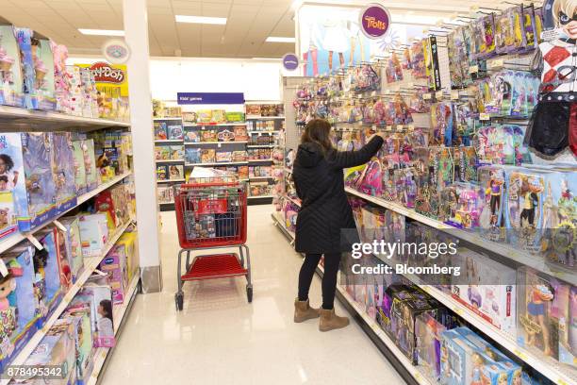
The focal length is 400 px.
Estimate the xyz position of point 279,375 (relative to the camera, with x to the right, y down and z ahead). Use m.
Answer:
(-0.06, 1.17, 2.60)

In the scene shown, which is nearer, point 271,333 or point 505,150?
point 505,150

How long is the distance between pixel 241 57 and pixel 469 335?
496 inches

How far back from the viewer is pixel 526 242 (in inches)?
61.0

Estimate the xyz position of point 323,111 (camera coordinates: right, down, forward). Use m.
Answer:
(0.39, -0.89, 4.46)

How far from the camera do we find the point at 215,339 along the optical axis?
10.1 feet

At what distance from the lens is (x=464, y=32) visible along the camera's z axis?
2.05 metres

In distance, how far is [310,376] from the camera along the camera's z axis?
2.58m

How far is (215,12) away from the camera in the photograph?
824 cm

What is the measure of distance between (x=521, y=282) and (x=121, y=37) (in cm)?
1080

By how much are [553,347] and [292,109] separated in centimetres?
472

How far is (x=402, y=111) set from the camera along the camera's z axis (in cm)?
276

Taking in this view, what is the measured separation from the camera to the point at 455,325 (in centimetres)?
228

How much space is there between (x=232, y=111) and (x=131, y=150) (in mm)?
5309

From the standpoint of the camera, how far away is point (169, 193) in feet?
28.9

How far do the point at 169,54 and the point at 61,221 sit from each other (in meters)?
10.8

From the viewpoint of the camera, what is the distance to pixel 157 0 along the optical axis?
7.36 m

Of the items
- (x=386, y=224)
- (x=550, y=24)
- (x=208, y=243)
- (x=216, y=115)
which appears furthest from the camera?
(x=216, y=115)

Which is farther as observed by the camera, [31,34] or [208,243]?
[208,243]

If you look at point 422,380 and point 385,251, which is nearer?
point 422,380

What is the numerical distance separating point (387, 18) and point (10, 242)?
3477 mm

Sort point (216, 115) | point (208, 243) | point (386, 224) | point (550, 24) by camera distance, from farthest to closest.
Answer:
point (216, 115)
point (208, 243)
point (386, 224)
point (550, 24)

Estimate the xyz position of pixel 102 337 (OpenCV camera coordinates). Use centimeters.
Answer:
(-120, 93, 260)
